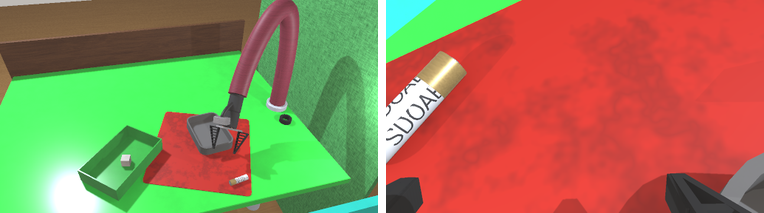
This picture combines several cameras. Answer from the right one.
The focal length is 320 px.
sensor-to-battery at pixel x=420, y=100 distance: 164 mm
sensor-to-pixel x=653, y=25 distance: 176 mm
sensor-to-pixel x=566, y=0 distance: 198 mm
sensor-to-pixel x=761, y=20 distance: 163 mm
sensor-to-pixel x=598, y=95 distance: 162 mm
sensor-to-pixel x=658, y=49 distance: 167 mm
